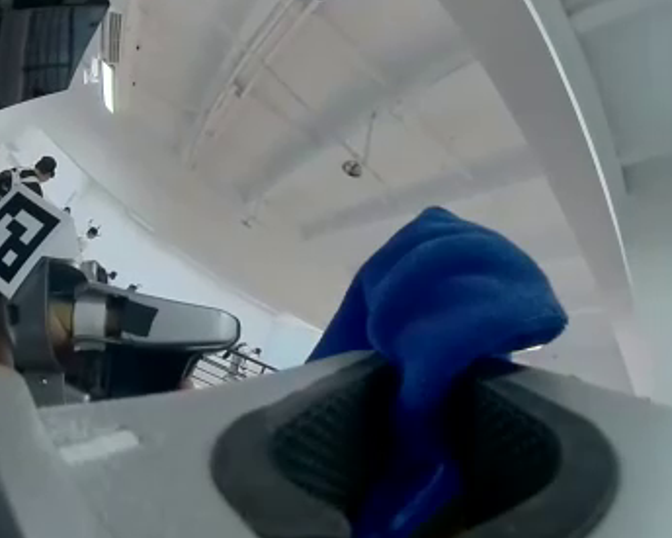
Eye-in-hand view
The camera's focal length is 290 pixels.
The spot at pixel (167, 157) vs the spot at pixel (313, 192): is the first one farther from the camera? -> Yes.
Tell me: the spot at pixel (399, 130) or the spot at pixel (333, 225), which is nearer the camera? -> The spot at pixel (399, 130).
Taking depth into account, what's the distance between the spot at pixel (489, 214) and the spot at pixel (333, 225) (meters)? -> Approx. 2.70 metres.
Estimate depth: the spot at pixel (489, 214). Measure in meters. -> Approx. 3.36 metres.
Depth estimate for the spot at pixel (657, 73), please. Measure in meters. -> Approx. 1.06 metres.
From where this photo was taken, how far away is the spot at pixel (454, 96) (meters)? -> Approx. 2.24 metres.
